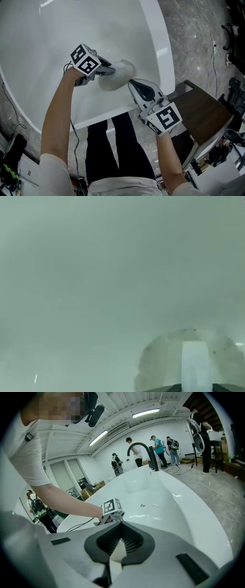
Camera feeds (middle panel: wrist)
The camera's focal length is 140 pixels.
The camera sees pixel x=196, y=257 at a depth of 6 inches.
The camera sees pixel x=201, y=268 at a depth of 6 inches.
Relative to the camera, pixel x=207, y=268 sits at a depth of 6 inches.
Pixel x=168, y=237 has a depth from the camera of 6 inches.
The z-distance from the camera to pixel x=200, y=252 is 6 inches.
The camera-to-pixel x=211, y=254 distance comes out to 6 inches.
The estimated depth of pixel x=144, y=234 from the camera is 6 inches.
